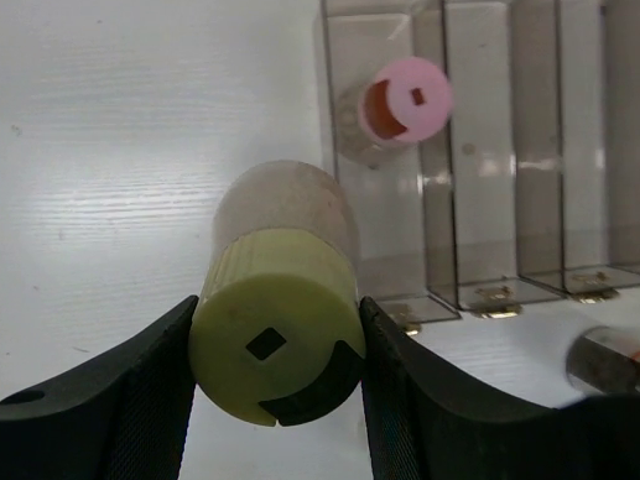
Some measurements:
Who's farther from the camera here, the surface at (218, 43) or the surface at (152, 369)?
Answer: surface at (218, 43)
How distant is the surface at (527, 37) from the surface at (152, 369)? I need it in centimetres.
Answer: 40.0
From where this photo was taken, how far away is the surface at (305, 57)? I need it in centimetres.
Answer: 36.4
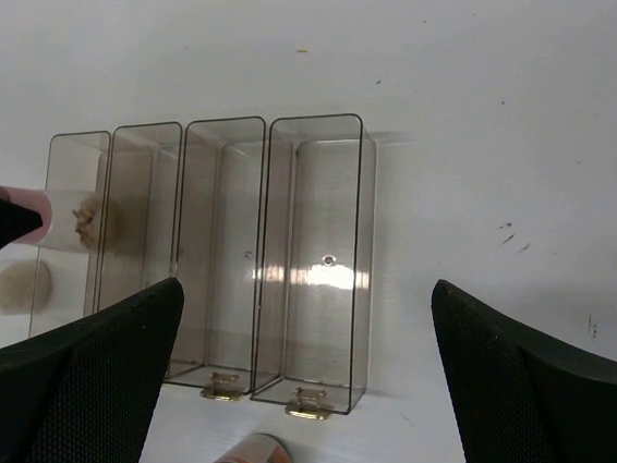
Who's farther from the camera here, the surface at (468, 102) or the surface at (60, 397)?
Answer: surface at (468, 102)
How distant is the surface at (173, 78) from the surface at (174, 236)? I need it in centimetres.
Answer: 19.5
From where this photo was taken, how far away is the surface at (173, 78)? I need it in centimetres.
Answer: 46.5
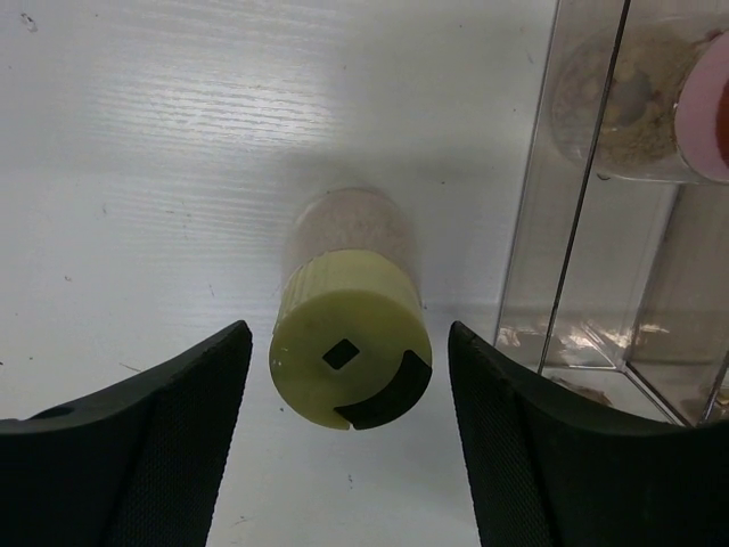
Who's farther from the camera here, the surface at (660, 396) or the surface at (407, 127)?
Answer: surface at (660, 396)
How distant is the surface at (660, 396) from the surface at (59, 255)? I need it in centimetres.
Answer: 33.6
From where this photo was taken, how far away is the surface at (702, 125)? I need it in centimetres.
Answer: 11.7
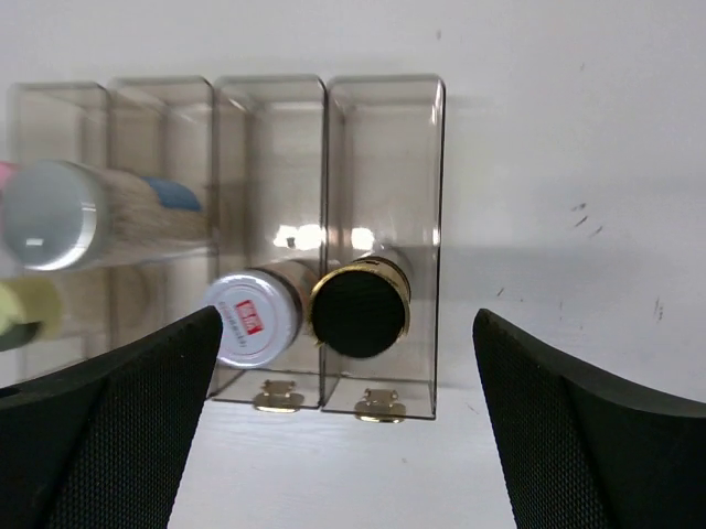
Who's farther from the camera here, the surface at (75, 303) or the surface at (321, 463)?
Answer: surface at (321, 463)
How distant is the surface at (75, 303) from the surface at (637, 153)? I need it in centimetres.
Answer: 42.7
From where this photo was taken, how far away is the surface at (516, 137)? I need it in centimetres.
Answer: 33.1
